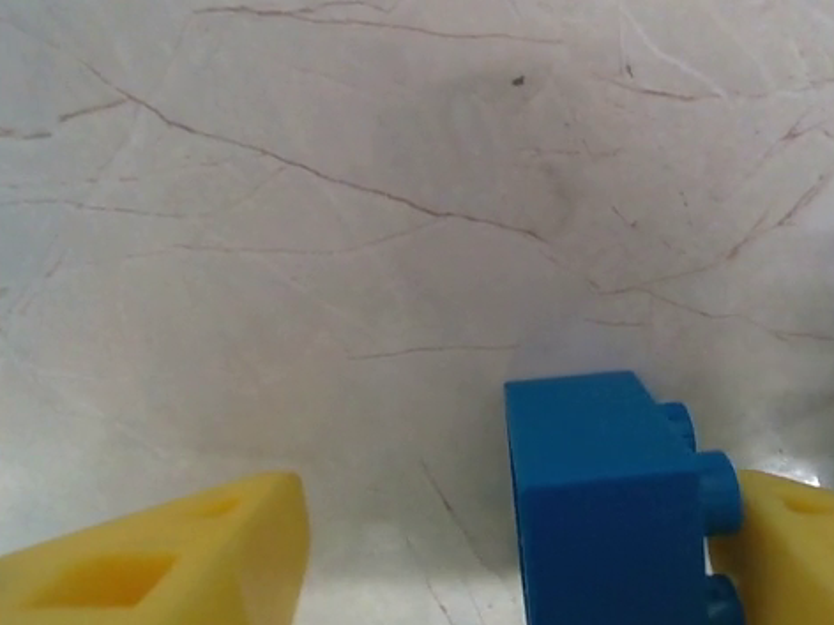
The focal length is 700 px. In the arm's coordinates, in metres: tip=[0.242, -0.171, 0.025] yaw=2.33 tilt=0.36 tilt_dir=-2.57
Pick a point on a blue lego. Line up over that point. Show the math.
Blue lego: at (608, 518)
Where the gripper would land: (506, 508)
Gap right in the picture ≈ 0.009 m
Gap up in the picture ≈ 0.011 m
Picture right, in the arm's axes = (cos(yaw), sin(yaw)) = (cos(2.33), sin(2.33)) = (-0.688, 0.725)
Picture up, in the arm's axes = (-sin(yaw), cos(yaw)) = (-0.725, -0.688)
Move = gap right × picture right + gap up × picture up = 0.009 × (-0.688, 0.725) + 0.011 × (-0.725, -0.688) = (-0.014, -0.001) m
New position = tip + move = (0.242, -0.171) + (-0.014, -0.001) = (0.228, -0.172) m
Length of the move = √((-0.014)² + (-0.001)²) = 0.014 m
Lined up before moving (within 0.02 m)? 0.014 < 0.02, so yes
